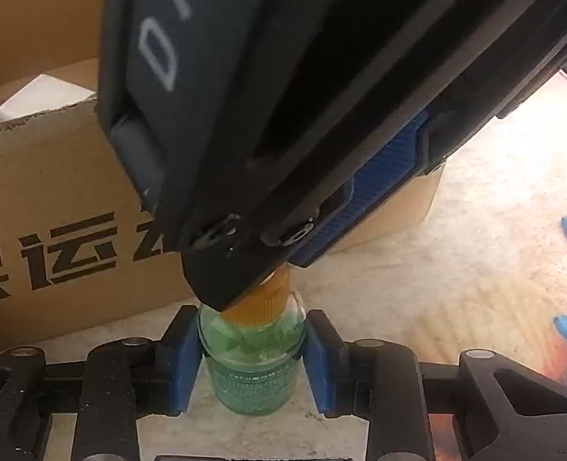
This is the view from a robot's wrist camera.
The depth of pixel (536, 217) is 24 cm.
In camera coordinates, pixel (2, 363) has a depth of 9 cm.
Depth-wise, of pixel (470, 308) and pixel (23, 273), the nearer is pixel (23, 273).
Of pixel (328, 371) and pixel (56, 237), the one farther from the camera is pixel (56, 237).
